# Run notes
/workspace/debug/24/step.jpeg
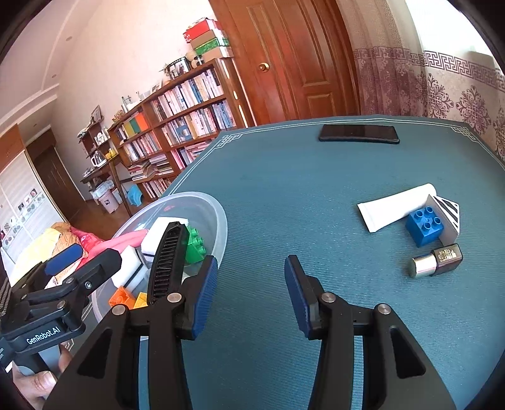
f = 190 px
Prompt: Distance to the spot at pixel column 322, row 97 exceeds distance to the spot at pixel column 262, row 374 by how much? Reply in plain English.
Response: About 93.4 cm further away.

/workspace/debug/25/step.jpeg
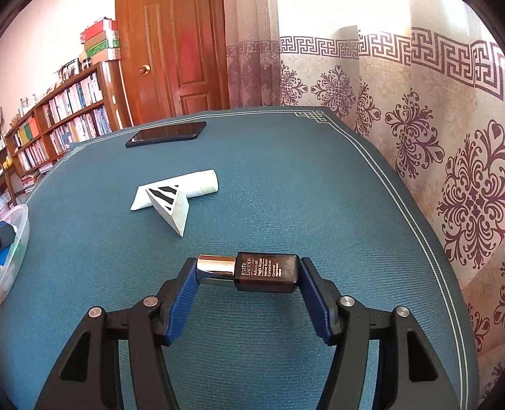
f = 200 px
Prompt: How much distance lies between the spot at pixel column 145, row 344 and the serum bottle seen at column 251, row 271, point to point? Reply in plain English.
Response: The distance is about 6.9 cm.

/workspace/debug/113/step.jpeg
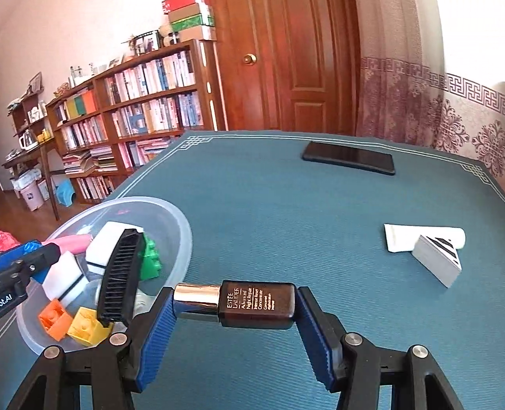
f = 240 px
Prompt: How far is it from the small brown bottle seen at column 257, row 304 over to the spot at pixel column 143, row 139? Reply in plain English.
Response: About 162.4 cm, straight-line.

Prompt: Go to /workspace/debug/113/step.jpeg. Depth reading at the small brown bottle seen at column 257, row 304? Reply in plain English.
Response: The camera is 10.3 cm from the small brown bottle seen at column 257, row 304.

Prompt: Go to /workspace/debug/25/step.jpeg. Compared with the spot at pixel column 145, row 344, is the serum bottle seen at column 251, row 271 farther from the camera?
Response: Yes

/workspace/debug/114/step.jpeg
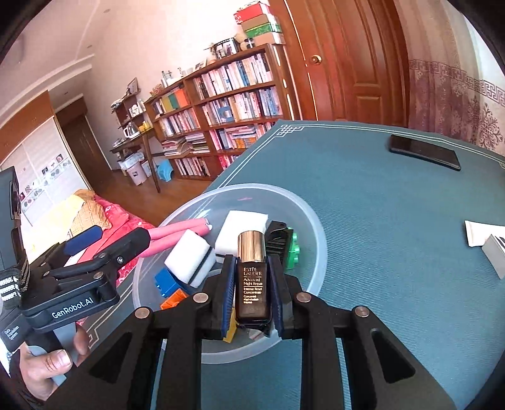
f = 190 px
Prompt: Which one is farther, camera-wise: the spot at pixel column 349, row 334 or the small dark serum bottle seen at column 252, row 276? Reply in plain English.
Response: The small dark serum bottle seen at column 252, row 276, I'd say.

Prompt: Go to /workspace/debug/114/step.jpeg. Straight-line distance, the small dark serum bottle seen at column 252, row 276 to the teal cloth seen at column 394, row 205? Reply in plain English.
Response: Best guess: 21.9 cm.

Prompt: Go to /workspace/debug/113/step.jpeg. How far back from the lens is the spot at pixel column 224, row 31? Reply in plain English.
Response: Its depth is about 110.1 cm.

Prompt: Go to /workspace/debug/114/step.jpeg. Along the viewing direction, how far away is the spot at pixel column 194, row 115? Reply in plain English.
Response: I'd say 158.8 cm.

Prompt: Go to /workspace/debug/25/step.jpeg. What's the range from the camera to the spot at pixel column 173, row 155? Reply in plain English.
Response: The depth is 29.5 cm.

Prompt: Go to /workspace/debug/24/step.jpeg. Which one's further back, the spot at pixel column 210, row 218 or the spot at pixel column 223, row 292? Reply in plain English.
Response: The spot at pixel column 210, row 218 is further.

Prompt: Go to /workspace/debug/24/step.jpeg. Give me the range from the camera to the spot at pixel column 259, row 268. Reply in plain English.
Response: About 18.8 cm from the camera.

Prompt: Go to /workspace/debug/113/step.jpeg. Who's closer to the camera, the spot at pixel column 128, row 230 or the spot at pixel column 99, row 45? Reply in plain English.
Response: The closer one is the spot at pixel column 128, row 230.

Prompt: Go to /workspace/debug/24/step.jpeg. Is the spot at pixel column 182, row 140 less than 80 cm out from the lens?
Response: No

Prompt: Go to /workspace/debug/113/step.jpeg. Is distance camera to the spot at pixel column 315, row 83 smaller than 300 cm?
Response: Yes

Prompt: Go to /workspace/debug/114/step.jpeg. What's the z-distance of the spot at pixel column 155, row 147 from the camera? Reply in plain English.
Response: Roughly 232.5 cm from the viewpoint.

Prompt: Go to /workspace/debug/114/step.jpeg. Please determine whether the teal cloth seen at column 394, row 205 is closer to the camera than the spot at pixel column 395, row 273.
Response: No

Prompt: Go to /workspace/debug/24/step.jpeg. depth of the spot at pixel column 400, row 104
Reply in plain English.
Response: Looks like 48.4 cm.

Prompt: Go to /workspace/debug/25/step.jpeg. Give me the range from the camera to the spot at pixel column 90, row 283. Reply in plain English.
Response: 13.1 cm or so.

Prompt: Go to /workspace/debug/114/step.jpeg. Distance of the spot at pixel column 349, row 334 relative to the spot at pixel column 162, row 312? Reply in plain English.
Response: 8.0 cm or so.

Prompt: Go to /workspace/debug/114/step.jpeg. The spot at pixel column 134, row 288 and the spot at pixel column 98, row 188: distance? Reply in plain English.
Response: Approximately 517.1 cm.

